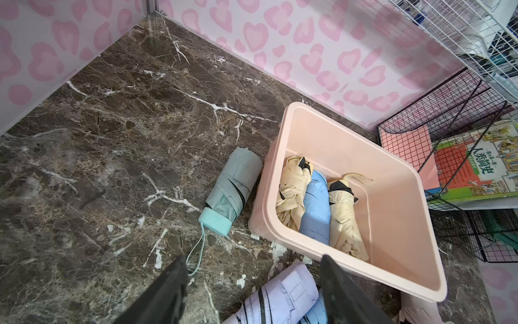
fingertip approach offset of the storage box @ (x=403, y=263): 13.4 centimeters
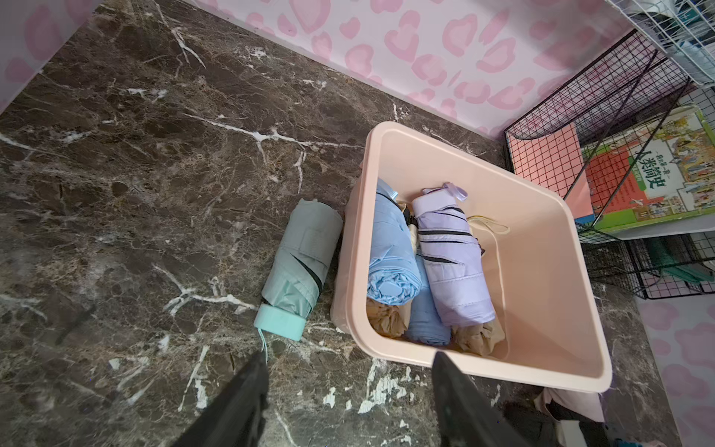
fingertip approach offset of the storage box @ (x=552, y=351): 13.7 centimeters
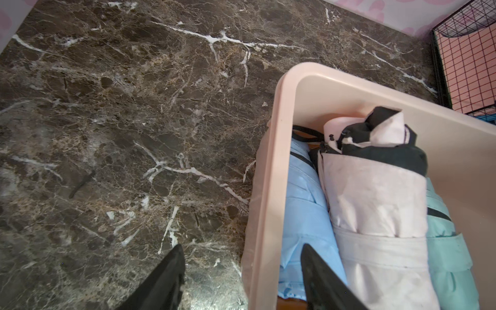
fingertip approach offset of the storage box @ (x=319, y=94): 10.2 centimeters
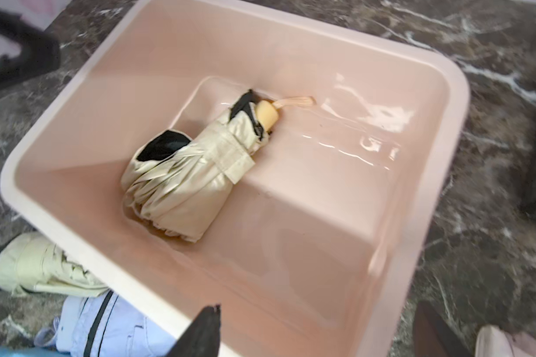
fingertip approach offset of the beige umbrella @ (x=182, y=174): 17.5 centimeters
